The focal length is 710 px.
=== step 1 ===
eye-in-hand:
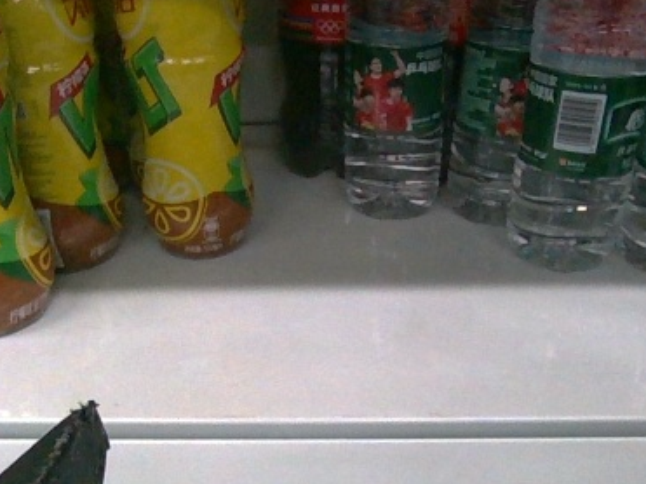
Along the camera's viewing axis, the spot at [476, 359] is three hundred thirty-six millimetres out.
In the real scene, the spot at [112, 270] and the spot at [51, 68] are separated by one hundred eighteen millimetres, point to point.
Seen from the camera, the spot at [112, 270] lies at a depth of four hundred seven millimetres.
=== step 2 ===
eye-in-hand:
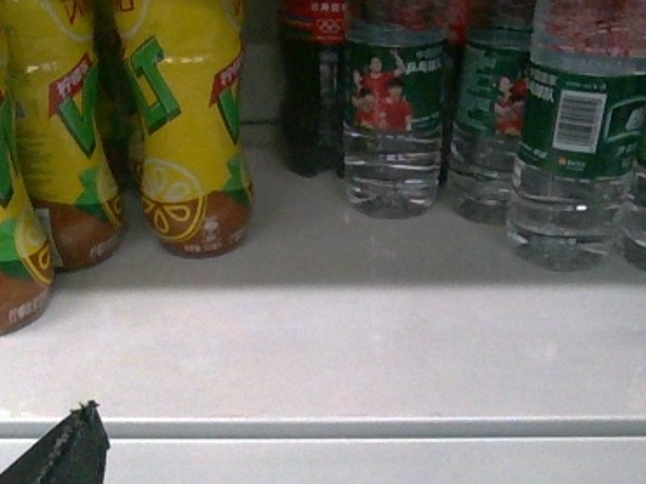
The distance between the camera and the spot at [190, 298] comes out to three hundred eighty-two millimetres.
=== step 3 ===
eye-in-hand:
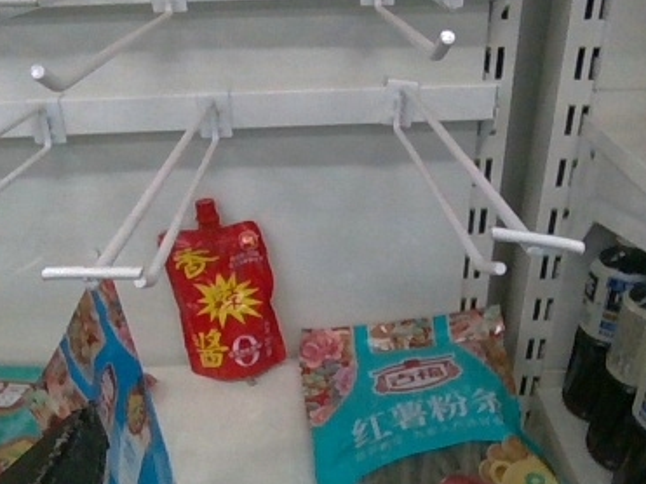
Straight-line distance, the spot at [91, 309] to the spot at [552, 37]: four hundred thirty-five millimetres.
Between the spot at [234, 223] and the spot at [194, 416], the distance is one hundred seventy-seven millimetres.
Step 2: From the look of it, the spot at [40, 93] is three hundred fifty-one millimetres from the camera.
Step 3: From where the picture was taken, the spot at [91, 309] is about three hundred eighty-nine millimetres away.
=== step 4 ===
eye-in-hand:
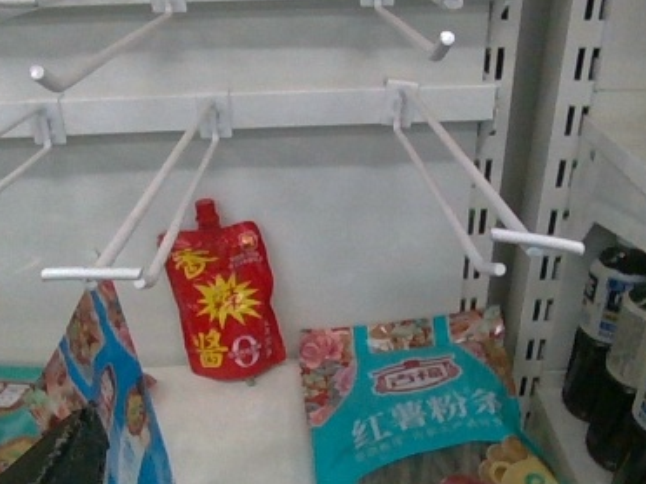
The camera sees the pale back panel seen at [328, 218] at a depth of six hundred thirty-three millimetres.
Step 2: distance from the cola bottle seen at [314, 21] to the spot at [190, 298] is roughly two hundred five millimetres
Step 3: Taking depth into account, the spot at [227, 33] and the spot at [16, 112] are one hundred seventy-one millimetres apart.
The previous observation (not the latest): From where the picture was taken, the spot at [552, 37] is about five hundred ninety-four millimetres away.
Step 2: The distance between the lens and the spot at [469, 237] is four hundred forty-three millimetres.
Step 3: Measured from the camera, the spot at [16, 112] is five hundred thirty-six millimetres away.
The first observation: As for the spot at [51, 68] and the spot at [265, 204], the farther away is the spot at [265, 204].
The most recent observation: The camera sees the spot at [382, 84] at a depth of five hundred seventy-four millimetres.
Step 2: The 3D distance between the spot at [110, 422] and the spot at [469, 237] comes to two hundred forty-eight millimetres.
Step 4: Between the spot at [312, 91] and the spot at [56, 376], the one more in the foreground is the spot at [56, 376].
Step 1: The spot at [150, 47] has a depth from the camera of three hundred fifty-two millimetres.
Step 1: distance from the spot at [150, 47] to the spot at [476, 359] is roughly two hundred twenty-two millimetres
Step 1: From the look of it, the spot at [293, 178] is five hundred twenty-six millimetres from the camera.
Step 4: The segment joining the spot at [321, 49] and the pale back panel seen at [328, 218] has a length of one hundred fifty-one millimetres.
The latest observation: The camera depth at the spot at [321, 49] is five hundred fifty-seven millimetres.
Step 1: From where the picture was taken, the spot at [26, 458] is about eighty-four millimetres away.
